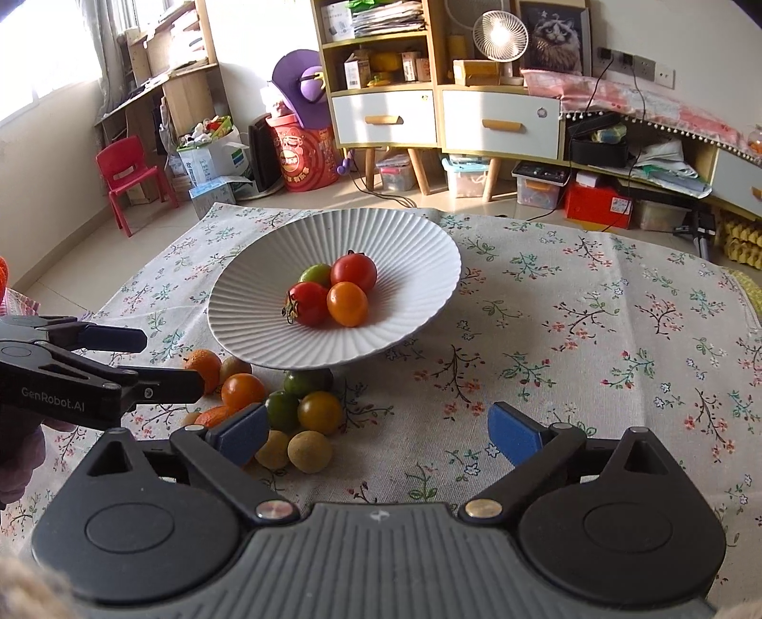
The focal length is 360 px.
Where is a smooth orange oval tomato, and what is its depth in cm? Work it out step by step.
Location: (347, 302)
Opposite edges: (347, 282), (347, 326)
Size in pixels = 326 - 282 = 44 px
True size: about 3.3 cm
Distance = focal length * true size / size in pixels = 360 * 3.3 / 44 = 27.0 cm
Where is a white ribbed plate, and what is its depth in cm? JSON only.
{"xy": [416, 256], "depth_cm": 30.0}
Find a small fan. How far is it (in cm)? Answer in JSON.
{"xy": [501, 35], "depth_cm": 78.1}
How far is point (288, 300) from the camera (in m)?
0.269
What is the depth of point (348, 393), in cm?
23.9
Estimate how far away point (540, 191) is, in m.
1.012
